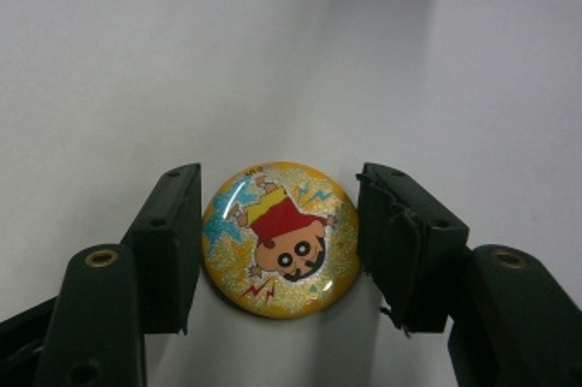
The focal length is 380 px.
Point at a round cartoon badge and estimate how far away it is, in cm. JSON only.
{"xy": [279, 219], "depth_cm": 9.2}
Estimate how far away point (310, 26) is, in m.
0.145
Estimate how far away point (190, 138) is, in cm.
12.4
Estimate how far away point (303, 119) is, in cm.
12.6
